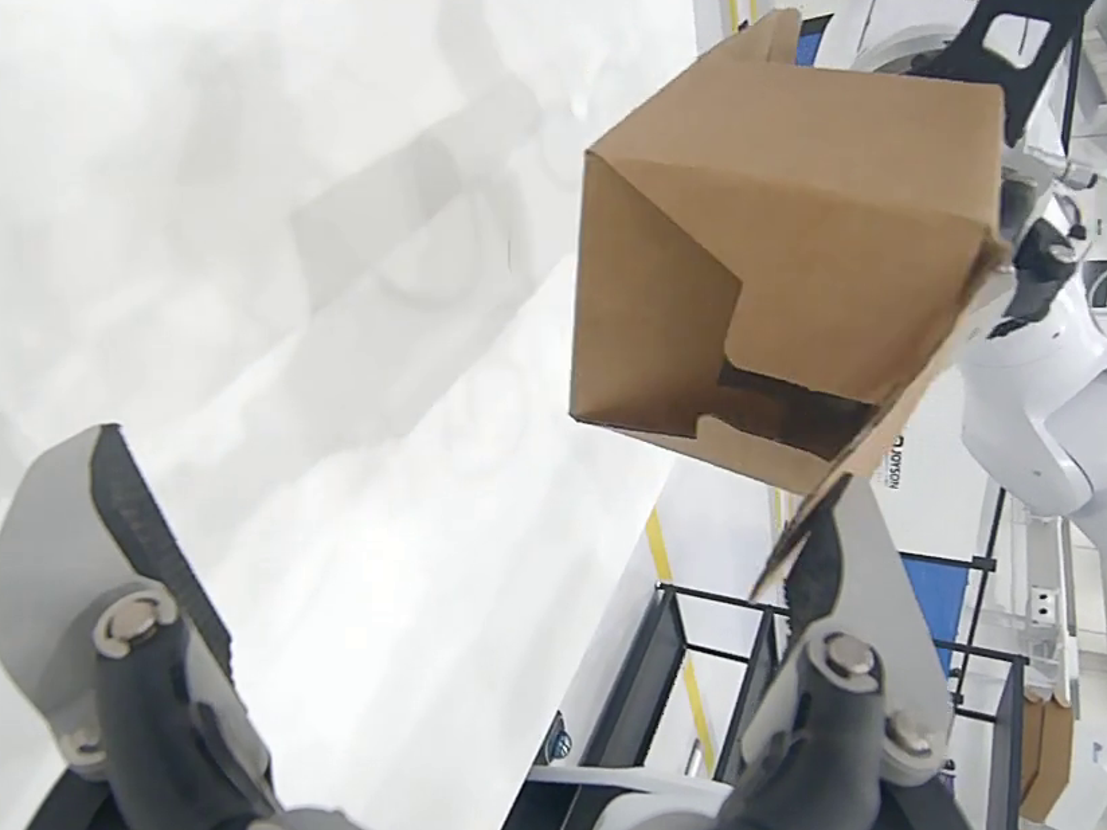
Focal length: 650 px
Would a 50 mm slot accommodate the brown cardboard carton at <791, 239> widthwise?
no
